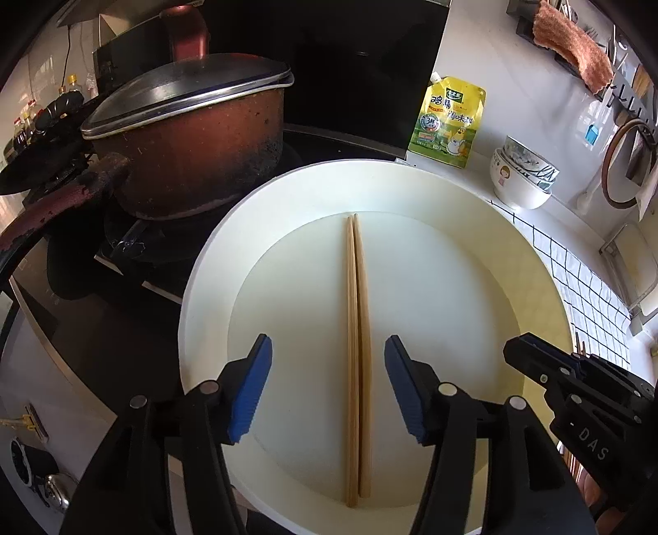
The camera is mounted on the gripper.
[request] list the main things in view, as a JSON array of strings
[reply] ["large white basin", "pair of wooden chopsticks", "reddish-brown pot with glass lid", "yellow pouch", "stacked bowls", "black wire rack", "pinkish-brown cloth", "black gripper with blue finger pads"]
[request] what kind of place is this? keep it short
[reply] a kitchen, by the stove
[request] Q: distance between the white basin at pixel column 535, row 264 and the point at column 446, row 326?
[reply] around 11.3 centimetres
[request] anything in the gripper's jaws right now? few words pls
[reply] nothing, jaws are open
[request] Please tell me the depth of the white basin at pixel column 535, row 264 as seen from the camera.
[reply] around 18.1 centimetres
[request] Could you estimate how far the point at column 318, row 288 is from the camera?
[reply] around 19.7 centimetres
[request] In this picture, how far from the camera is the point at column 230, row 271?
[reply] around 16.5 centimetres
